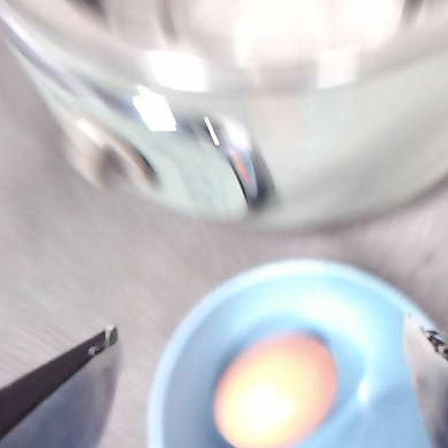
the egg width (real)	5.9 centimetres.
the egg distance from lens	22.1 centimetres.
